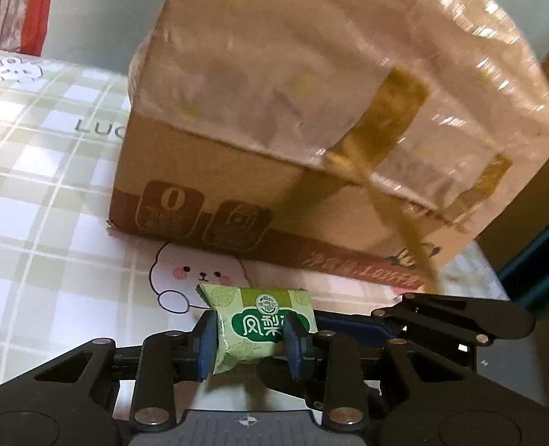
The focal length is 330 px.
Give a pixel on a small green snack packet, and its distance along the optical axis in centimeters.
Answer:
(260,327), 13.8 centimeters

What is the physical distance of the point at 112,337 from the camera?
0.149 metres

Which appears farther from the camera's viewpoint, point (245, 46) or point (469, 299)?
point (469, 299)

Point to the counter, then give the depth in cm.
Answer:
(12, 216), 15.9 cm

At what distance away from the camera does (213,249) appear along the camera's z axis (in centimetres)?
21.8

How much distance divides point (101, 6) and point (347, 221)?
110.2 centimetres

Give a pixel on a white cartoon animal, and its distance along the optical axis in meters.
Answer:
(184, 274), 0.199 meters

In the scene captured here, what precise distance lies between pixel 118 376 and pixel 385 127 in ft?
0.536

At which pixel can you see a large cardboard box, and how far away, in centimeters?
(299, 155), 17.0 centimeters

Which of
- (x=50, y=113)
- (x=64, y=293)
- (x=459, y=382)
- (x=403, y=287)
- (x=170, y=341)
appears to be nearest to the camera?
(x=459, y=382)

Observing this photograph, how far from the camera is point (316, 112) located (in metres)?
0.153

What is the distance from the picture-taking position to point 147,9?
960 mm

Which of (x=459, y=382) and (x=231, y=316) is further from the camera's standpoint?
(x=231, y=316)

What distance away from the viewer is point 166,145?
0.509 feet

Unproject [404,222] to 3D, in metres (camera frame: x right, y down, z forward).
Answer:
(0.093, -0.001, 0.224)

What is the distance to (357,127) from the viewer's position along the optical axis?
0.526 ft

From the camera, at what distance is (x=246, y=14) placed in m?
0.114

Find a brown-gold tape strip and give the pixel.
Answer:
(387, 119)

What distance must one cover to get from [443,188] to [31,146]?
0.305 metres

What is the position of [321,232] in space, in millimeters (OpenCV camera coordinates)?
(32, 6, 221)

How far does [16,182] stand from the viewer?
6.89 inches

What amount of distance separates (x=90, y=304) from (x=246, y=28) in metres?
0.156
